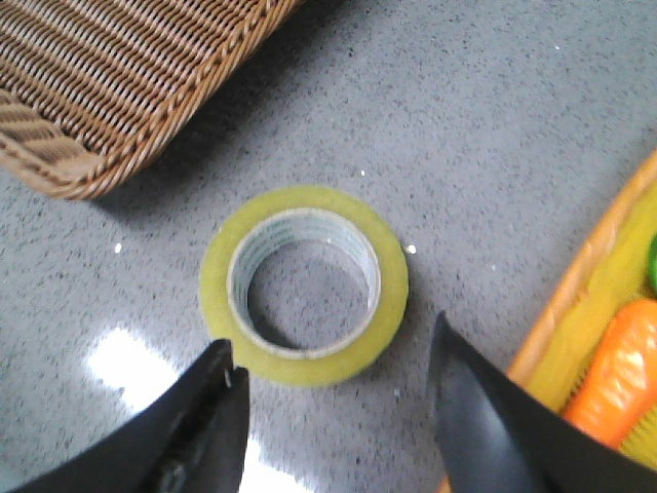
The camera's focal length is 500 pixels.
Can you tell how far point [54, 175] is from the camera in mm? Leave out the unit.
266
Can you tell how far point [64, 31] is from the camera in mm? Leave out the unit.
359
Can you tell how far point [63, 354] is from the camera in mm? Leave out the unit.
302
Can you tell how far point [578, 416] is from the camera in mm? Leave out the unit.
259
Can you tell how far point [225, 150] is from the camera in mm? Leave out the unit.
344
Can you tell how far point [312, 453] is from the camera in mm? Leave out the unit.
284
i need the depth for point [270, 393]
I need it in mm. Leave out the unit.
294
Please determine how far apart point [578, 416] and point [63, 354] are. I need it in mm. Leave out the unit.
288
